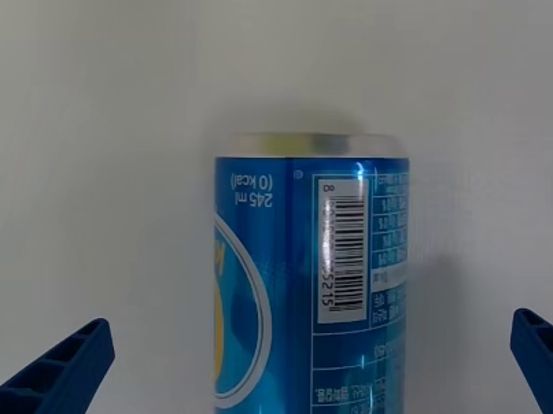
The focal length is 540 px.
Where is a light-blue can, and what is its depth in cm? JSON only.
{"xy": [312, 366], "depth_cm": 12.6}
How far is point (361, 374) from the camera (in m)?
0.129
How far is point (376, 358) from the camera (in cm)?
13.1
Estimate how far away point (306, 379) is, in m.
0.126
